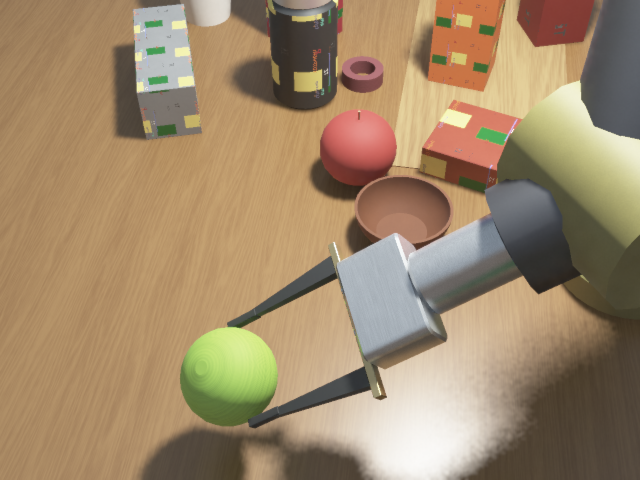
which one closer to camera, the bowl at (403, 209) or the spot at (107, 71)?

The bowl at (403, 209).

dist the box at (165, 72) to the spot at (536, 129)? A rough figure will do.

Approx. 21 inches.

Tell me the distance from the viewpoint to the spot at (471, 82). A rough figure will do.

Approx. 39 inches.

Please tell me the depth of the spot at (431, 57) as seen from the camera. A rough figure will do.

Approx. 38 inches.

